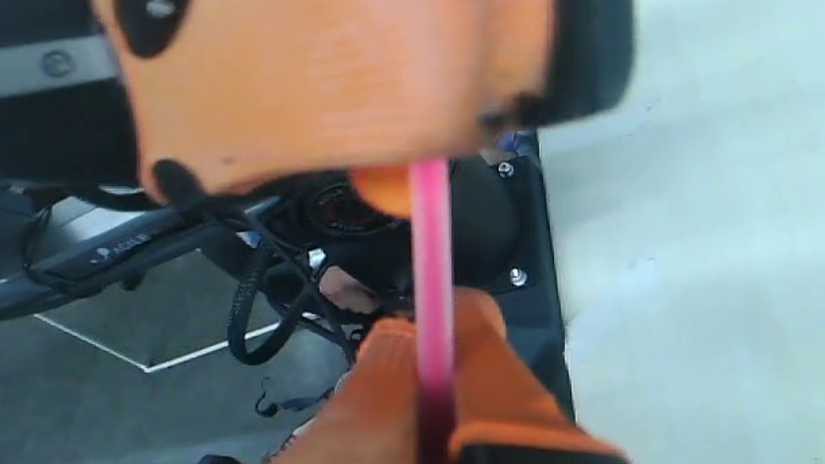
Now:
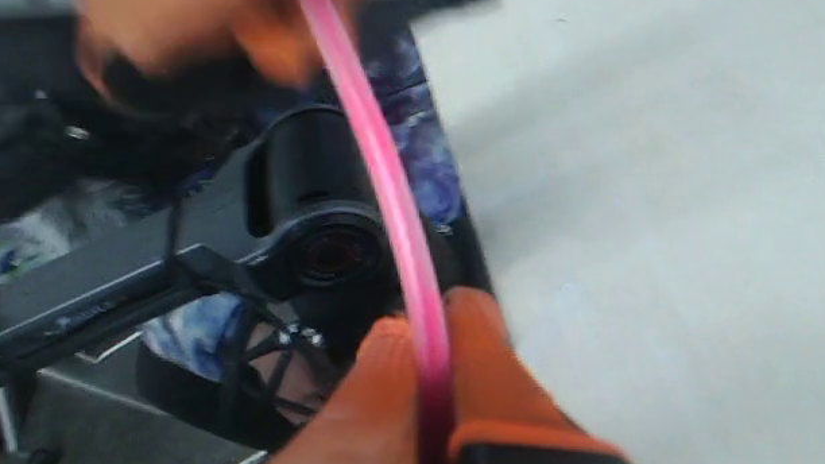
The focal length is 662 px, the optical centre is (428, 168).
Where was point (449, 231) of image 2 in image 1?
[510, 171]
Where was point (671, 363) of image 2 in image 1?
[755, 394]
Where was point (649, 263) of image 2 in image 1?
[751, 260]
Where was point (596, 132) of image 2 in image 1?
[717, 75]
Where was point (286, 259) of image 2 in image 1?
[300, 208]
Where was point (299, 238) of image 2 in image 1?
[316, 188]
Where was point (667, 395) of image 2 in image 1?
[741, 433]
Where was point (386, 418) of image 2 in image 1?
on the gripper
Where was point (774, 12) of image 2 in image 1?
out of view
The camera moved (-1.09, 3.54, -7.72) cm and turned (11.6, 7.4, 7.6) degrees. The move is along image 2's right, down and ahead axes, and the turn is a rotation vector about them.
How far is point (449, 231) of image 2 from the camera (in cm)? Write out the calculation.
Match in image 1: (510, 171)
Lens distortion: small
Corrected for the turn = (510, 171) rotated by (-11.6, -7.4, -7.6) degrees = (434, 301)
Disparity in y = 301 - 231 = 70 px
Pixels from centre = 301 - 168 = 133 px
Depth = (focal length * move down - pixels from centre * move ahead) / disparity = (662 * 3.54 - 133 * (-7.72)) / 70 = (2343.48 - (-1026.76)) / 70 = 3370.24 / 70 = 48.1 cm
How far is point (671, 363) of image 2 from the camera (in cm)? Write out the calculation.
Match in image 1: (755, 394)
Lens distortion: small
Corrected for the turn = (755, 394) rotated by (-11.6, -7.4, -7.6) degrees = (713, 495)
Disparity in y = 495 - 363 = 132 px
Pixels from centre = 495 - 168 = 327 px
Depth = (focal length * move down - pixels from centre * move ahead) / disparity = (662 * 3.54 - 327 * (-7.72)) / 132 = (2343.48 - (-2524.44)) / 132 = 4867.92 / 132 = 36.9 cm
